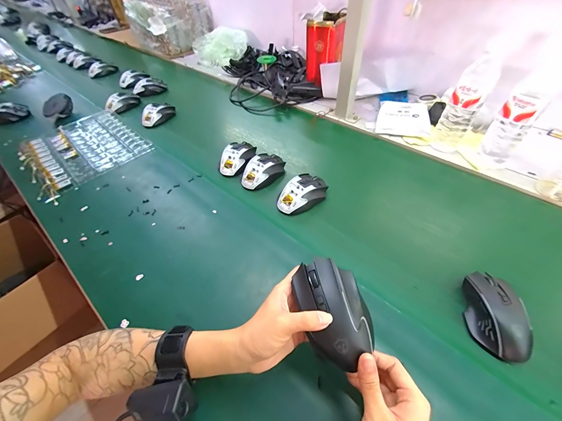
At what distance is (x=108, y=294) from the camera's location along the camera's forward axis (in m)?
0.411

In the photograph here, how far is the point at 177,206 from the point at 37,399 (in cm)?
34.6

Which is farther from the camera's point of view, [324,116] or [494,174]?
[324,116]

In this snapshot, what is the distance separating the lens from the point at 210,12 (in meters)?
1.175

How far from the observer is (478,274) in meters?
0.395

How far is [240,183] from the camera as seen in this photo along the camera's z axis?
23.02 inches

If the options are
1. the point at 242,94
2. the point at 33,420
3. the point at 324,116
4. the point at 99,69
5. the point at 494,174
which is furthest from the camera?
the point at 99,69

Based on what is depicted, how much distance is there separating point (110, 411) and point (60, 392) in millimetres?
908

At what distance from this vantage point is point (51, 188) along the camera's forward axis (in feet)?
1.880

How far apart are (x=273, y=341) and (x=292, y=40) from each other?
1096mm

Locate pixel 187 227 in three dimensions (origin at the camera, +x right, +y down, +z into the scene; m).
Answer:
(-0.182, 0.032, 0.500)

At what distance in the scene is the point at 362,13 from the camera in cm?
55.2

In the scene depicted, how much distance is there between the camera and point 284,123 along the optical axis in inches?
32.05

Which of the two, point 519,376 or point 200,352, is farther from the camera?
point 519,376

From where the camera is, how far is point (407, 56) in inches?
30.02

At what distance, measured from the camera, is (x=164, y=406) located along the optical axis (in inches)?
9.51

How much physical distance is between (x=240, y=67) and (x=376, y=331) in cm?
99.5

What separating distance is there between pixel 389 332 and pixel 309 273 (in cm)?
16.5

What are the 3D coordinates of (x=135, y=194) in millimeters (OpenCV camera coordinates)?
(-318, -34, 559)

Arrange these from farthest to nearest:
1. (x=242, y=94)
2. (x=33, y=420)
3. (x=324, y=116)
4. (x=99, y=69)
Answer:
(x=99, y=69) > (x=242, y=94) > (x=324, y=116) > (x=33, y=420)

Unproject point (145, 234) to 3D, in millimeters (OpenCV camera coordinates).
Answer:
(-259, 45, 488)

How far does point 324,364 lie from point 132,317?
0.976 ft

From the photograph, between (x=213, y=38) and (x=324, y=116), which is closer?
(x=324, y=116)
